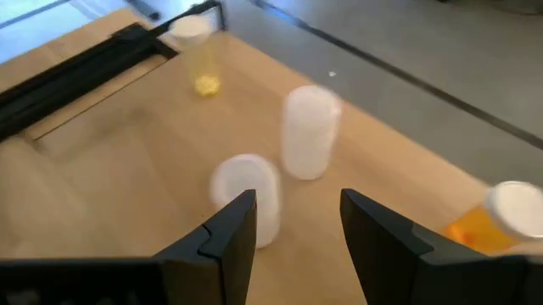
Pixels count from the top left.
The alignment correction needed for the white cap at (513, 200) in the tool frame is 3.7in to the right and 0.2in down.
Getting the TCP in line with the yellow bottle at (191, 30) takes 2.8in to the left and 2.7in up.
Along where the gripper points, the separation between its tips and the white cap at (513, 200) is 0.4in.
The along-axis distance from the fingertips to the yellow bottle at (191, 30) works out to 4.5in.
